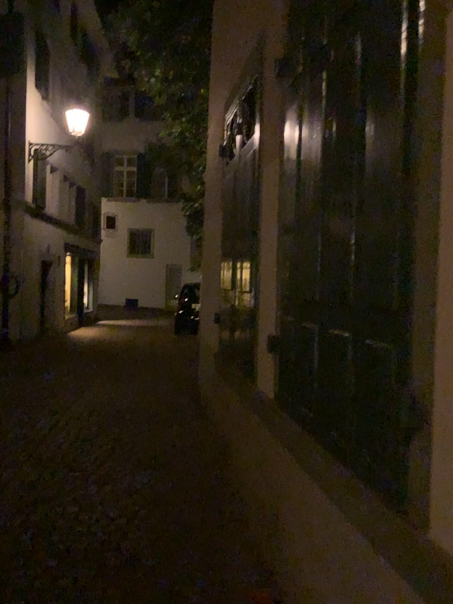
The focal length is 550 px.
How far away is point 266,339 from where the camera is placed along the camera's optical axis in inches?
125

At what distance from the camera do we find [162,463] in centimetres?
447

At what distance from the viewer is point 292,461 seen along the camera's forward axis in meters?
2.57

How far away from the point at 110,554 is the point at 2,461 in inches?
71.1

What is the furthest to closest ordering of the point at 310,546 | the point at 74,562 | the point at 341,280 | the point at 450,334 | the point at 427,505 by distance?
1. the point at 74,562
2. the point at 310,546
3. the point at 341,280
4. the point at 427,505
5. the point at 450,334

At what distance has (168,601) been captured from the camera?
102 inches

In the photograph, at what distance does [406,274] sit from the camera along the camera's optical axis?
1568mm

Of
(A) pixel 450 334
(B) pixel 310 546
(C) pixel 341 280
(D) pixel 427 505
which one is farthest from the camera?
(B) pixel 310 546

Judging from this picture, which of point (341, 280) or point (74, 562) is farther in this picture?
point (74, 562)

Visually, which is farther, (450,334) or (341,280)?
(341,280)

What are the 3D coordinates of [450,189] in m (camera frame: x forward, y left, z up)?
(1.35, -0.55, 0.28)

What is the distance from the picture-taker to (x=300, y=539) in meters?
2.42

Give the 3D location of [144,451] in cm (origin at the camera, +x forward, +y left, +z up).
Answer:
(477, 71, -129)

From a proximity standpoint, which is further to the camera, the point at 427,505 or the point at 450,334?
the point at 427,505

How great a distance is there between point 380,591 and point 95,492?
8.68 ft

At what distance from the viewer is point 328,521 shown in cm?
209

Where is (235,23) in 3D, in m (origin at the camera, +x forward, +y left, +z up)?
(4.48, -0.07, 2.26)

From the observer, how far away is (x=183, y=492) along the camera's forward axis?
3.89m

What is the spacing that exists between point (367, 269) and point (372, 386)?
381 millimetres

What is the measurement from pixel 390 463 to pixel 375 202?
2.67 feet

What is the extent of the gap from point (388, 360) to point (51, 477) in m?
3.24

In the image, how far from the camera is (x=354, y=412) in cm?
192

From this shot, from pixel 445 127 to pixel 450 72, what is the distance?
13 cm
